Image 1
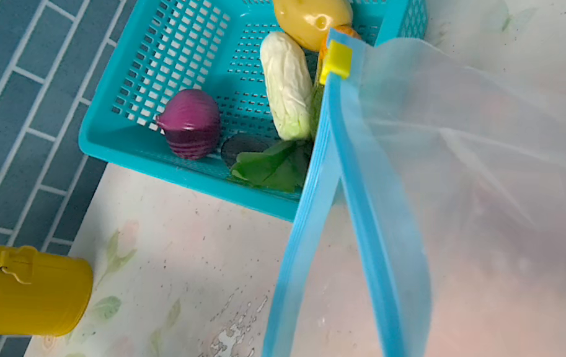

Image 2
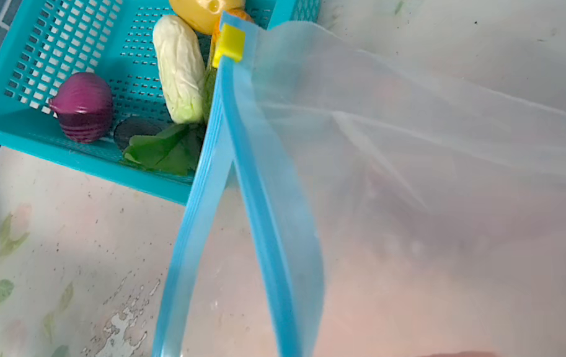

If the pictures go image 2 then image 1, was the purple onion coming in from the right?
No
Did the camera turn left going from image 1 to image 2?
No
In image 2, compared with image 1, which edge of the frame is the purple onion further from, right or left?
Right
